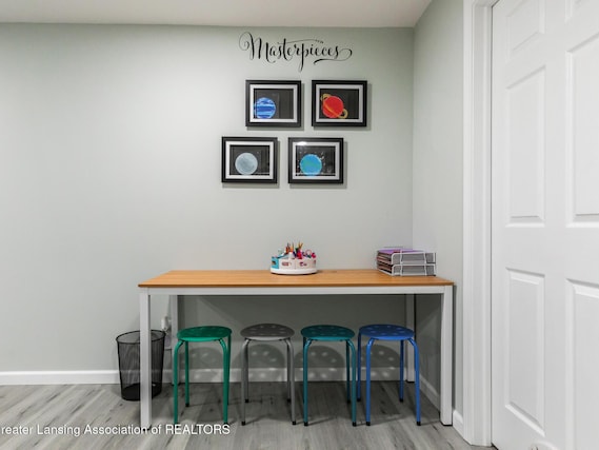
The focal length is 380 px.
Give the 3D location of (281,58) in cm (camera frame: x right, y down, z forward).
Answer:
(-12, -112, 254)

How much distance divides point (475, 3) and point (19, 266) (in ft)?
9.99

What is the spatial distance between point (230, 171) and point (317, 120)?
673mm

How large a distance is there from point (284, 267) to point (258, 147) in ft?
2.73

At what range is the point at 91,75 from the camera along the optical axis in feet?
8.16

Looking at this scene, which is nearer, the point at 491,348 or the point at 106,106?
the point at 491,348

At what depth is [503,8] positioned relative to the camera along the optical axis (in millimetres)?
1698

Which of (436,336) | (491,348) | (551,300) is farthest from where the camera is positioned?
(436,336)

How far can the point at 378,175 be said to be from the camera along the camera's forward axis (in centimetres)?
258

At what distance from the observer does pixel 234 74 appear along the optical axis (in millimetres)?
2530

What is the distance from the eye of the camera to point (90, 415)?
2.08 meters

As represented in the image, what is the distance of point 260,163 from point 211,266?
0.76 m

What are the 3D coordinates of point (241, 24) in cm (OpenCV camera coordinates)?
(-38, -132, 250)

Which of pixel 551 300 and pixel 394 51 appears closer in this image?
pixel 551 300

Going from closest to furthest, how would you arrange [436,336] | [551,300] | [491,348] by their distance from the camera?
[551,300] < [491,348] < [436,336]

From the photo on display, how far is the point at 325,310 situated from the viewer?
257 cm

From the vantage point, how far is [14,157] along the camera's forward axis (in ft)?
8.08

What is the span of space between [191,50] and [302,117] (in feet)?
2.84

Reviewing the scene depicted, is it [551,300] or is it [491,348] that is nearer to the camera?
[551,300]

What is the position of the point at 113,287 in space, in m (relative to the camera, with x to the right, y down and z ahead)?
(-1.24, 0.41, 2.51)

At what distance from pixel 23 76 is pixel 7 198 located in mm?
809

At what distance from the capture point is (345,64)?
2.56m

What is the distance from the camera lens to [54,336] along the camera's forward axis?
2.49 m
